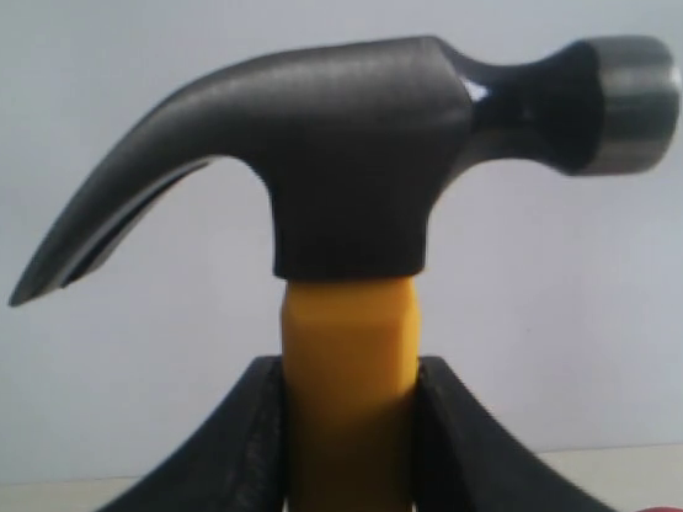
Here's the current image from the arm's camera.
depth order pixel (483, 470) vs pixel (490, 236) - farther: pixel (490, 236)
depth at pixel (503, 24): 424 millimeters
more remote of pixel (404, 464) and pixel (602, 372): pixel (602, 372)
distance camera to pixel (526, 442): 555 millimeters
